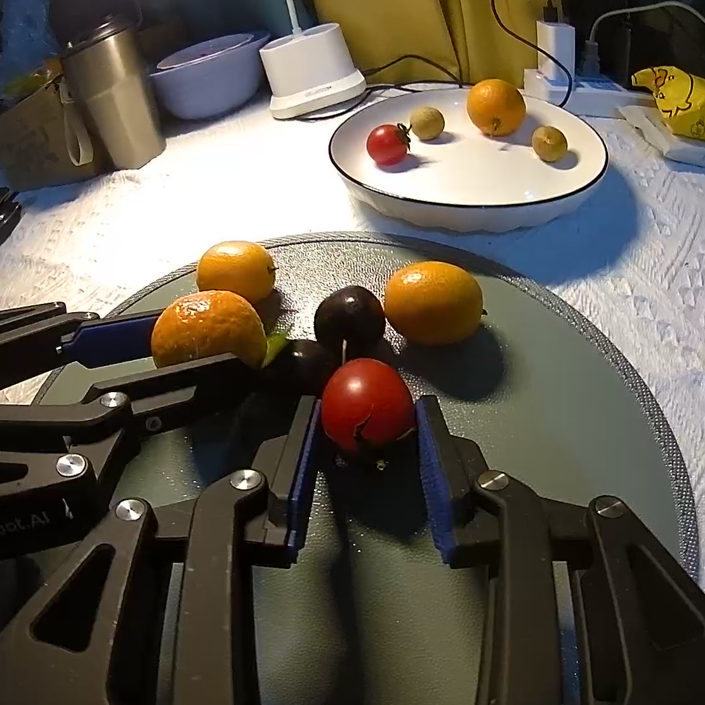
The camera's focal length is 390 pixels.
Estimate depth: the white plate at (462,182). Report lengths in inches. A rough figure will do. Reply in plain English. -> From where the picture was taken, the white plate at (462,182) is about 9 inches away.
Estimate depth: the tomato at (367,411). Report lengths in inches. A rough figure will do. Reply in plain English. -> From where the picture was taken, the tomato at (367,411) is about 4 inches away.
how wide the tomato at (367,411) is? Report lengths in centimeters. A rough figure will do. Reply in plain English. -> Measured across, the tomato at (367,411) comes to 3 centimeters.
